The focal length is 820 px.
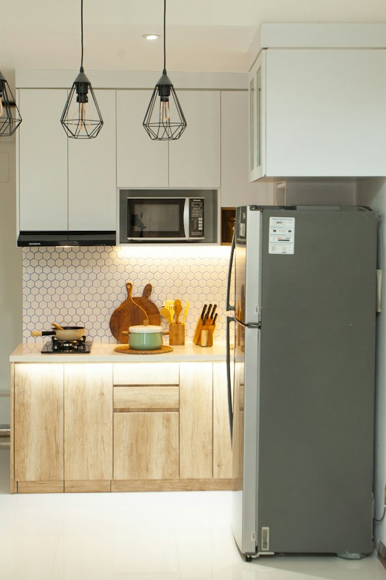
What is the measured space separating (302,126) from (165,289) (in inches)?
81.2

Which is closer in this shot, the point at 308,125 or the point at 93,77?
the point at 308,125

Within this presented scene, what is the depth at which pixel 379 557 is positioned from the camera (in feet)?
13.5

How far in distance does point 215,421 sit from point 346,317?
4.69 feet

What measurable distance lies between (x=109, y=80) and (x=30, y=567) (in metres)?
2.93

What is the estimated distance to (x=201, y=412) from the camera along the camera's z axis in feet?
16.8

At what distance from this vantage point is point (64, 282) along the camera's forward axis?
5.66 m

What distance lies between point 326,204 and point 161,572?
2.17 meters

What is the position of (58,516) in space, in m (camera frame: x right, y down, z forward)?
(-0.77, 1.28, 4.70)

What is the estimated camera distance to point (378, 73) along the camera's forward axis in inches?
157

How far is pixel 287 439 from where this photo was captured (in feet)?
13.2

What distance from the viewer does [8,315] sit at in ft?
21.7

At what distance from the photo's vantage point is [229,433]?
5.14 m

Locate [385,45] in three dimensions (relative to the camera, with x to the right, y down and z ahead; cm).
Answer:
(94, -119, 398)

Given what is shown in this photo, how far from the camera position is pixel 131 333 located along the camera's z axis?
523cm

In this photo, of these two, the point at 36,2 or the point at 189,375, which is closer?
the point at 36,2

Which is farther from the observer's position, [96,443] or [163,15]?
[96,443]

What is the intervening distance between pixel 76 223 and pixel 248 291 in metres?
1.69

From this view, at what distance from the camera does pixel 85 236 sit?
5227 mm

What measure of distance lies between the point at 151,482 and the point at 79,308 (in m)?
1.30

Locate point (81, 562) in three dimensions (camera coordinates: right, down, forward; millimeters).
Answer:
(-543, 1319, 4035)
